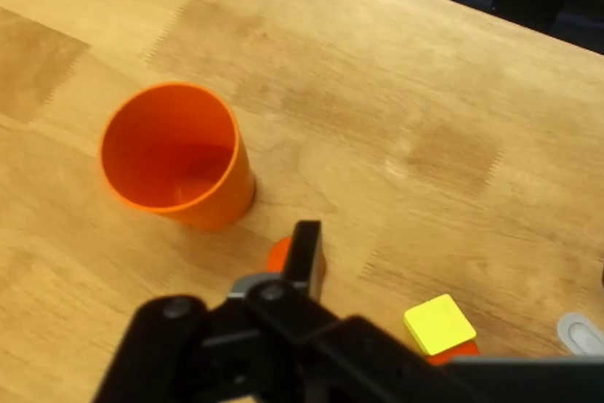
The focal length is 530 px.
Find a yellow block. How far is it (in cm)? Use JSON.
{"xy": [437, 323], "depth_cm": 30.2}
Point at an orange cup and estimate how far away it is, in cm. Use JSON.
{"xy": [178, 174], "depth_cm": 36.6}
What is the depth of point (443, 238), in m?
0.352
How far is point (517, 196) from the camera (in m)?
0.359
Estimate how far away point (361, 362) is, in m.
0.086
